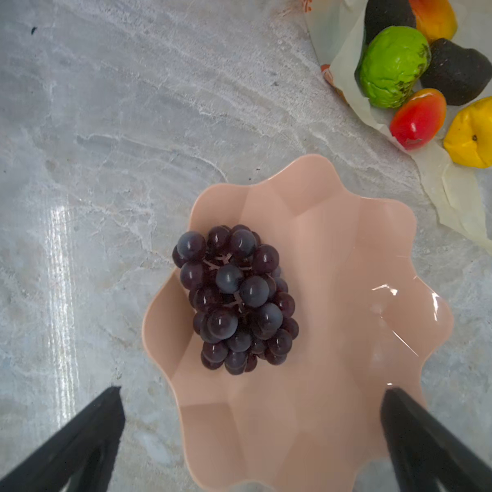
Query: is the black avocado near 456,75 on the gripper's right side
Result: yes
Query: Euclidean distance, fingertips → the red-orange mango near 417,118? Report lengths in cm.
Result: around 33 centimetres
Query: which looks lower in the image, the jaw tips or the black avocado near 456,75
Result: the jaw tips
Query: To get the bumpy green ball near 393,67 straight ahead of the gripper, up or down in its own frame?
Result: up
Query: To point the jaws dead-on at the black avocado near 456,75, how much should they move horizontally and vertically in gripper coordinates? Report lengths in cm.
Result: 23 centimetres right and 11 centimetres up
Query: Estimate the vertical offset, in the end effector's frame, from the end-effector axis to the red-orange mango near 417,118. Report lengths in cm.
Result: 7 centimetres up
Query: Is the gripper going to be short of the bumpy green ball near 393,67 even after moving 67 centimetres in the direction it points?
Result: no
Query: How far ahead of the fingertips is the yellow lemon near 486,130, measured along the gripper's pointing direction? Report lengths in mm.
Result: around 274 millimetres
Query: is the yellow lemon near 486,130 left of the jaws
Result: no
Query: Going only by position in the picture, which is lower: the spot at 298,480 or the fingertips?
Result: the spot at 298,480
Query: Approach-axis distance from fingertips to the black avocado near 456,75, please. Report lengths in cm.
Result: around 32 centimetres
